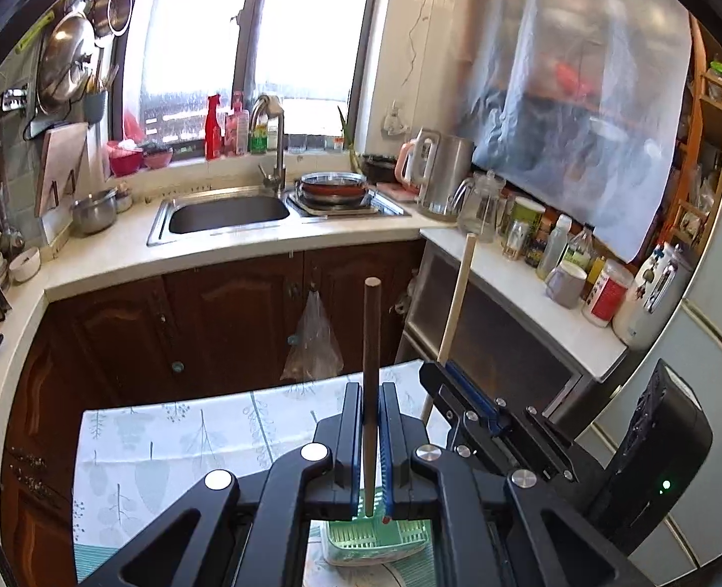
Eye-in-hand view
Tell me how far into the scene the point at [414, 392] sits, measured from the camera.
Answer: ~55.5 cm
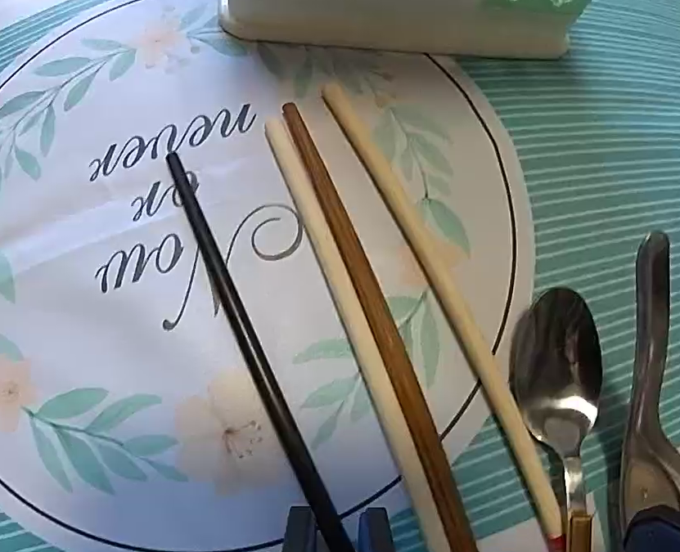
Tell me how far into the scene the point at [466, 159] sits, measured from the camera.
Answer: ~16.7 cm
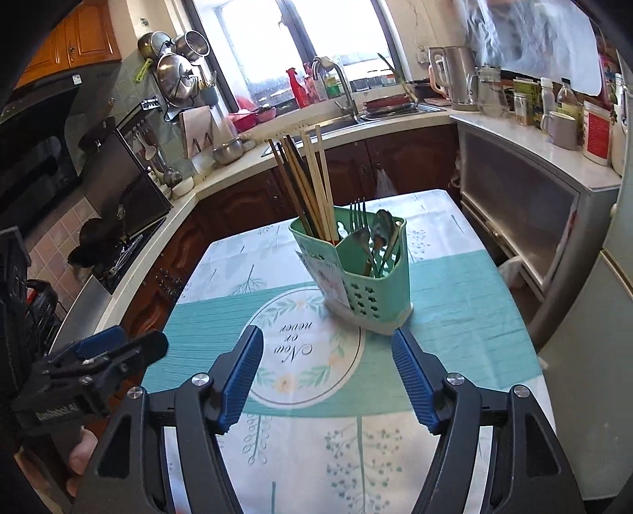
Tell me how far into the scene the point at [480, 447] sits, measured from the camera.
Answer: ~16.3 cm
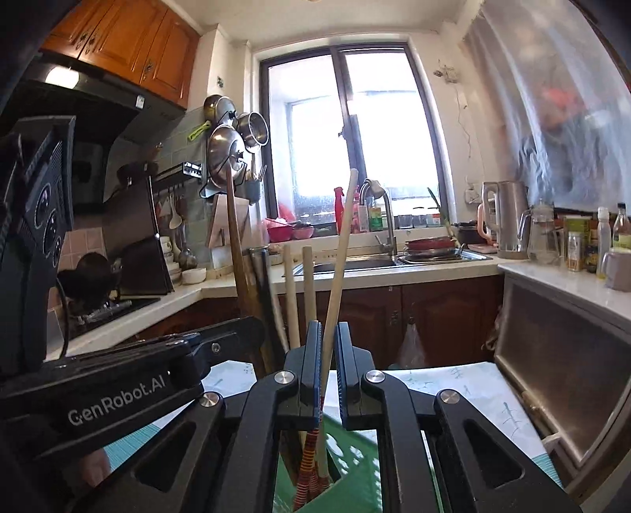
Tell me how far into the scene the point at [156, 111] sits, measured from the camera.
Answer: ~120.4 cm
